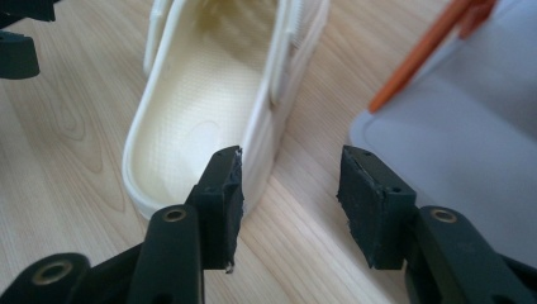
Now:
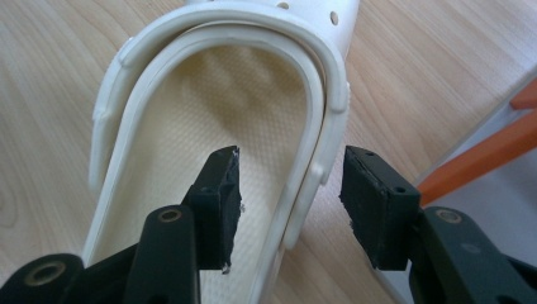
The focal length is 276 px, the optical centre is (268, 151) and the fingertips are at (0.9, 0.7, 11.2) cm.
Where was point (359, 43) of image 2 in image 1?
[337, 10]
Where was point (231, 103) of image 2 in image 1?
[239, 44]
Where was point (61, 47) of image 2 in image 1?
[118, 28]
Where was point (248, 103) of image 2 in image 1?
[251, 43]
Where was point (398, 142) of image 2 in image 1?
[371, 72]
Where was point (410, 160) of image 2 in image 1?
[381, 83]
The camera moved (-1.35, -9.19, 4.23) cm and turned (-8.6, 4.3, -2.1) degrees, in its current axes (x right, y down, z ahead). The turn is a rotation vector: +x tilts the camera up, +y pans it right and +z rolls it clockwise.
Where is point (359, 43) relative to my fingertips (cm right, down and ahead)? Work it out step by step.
In image 1: (337, 10)
Lens distortion: small
Without the rotation = (337, 10) rotated by (8.6, -4.3, 2.1) degrees = (327, -41)
Shift in y = -41 − 43 = -84 px
Pixels from centre = -41 − 151 = -192 px
Depth = (focal length × move down − pixels from centre × move ahead) ÷ shift = (276 × (-9.19) − (-192) × 4.23) ÷ (-84) = (-2536.44 − (-812.16)) ÷ (-84) = -1724.28 ÷ (-84) = 20.5 cm
Right of the camera = (x − centre x) × depth ÷ focal length = (359 − 268) × 20.5 ÷ 276 = 6.8 cm
Down from the camera = (y − centre y) × depth ÷ focal length = (43 − 151) × 20.5 ÷ 276 = -8.0 cm
Offset = (right, down, depth) − fingertips = (6.8, -8.0, 20.5) − (0.9, 0.7, 11.2) = (5.9, -8.7, 9.3) cm
Between the fingers? no
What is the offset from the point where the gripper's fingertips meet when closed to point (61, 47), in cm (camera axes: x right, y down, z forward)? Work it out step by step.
In image 1: (118, 28)
Lens distortion: small
Without the rotation = (118, 28) rotated by (8.6, -4.3, 2.1) degrees = (81, -40)
Shift in y = -40 − 47 = -87 px
Pixels from centre = -40 − 151 = -191 px
Depth = (focal length × move down − pixels from centre × move ahead) ÷ shift = (276 × (-9.19) − (-191) × 4.23) ÷ (-87) = (-2536.44 − (-807.93)) ÷ (-87) = -1728.51 ÷ (-87) = 19.9 cm
Right of the camera ≈ -15.1 cm
Down from the camera ≈ -7.6 cm
Offset = (right, down, depth) − fingertips = (-15.1, -7.6, 19.9) − (0.9, 0.7, 11.2) = (-16.0, -8.3, 8.7) cm
Between the fingers? no
